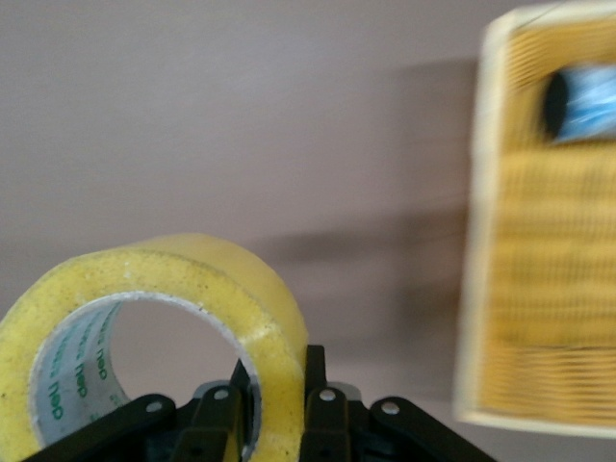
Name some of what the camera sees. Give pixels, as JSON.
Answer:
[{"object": "tape", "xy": [164, 308]}]

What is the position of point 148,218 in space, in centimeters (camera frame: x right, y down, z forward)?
(-14.1, -1.3, 32.3)

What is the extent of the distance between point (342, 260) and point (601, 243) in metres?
0.21

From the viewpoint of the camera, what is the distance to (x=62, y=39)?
296mm

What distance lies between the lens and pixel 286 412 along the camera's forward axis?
0.12 meters

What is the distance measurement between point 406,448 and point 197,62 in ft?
0.97

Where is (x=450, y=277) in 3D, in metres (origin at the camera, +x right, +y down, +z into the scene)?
(0.118, 0.038, 0.312)

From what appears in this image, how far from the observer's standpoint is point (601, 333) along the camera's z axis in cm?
31.5

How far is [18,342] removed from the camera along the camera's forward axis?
0.388ft

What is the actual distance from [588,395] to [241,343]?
309mm

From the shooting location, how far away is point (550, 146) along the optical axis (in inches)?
11.00

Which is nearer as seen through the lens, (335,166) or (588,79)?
(588,79)

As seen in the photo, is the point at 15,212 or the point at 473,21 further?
the point at 15,212

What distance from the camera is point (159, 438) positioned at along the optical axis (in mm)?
104

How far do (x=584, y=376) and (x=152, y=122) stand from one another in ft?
1.35

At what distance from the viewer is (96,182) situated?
319 mm

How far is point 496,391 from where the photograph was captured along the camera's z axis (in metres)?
0.29

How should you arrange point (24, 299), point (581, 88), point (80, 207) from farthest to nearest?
point (80, 207)
point (581, 88)
point (24, 299)
